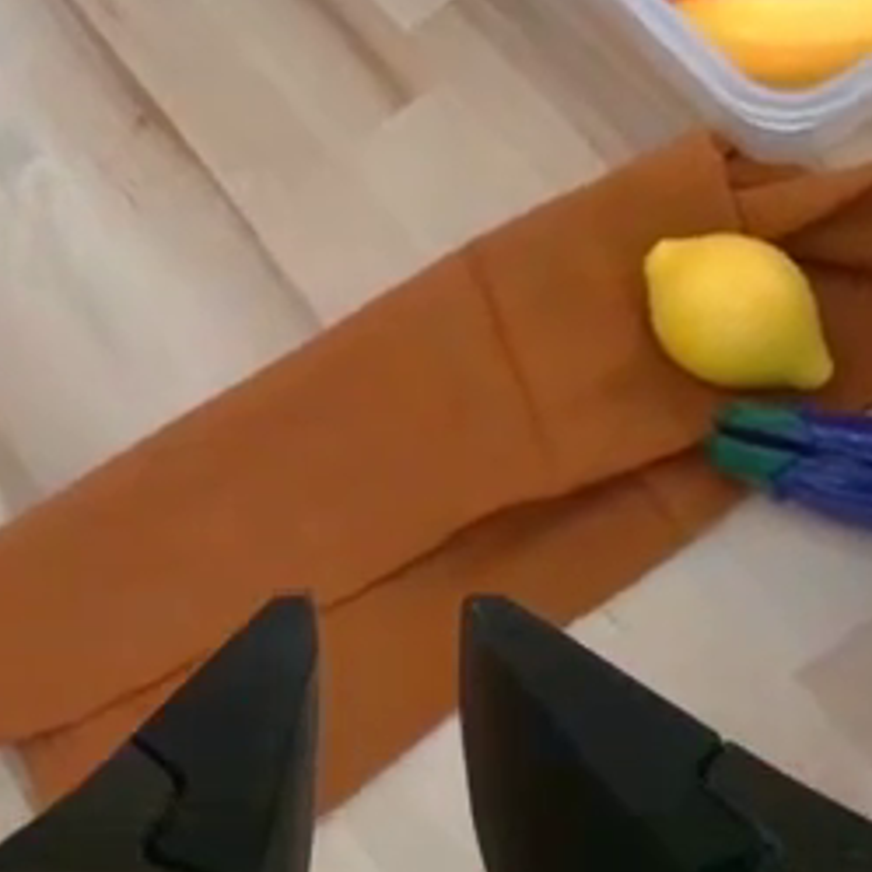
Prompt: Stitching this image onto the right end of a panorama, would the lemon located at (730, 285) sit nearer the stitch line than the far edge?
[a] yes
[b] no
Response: [b]

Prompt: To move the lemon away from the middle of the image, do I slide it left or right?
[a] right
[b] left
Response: [a]

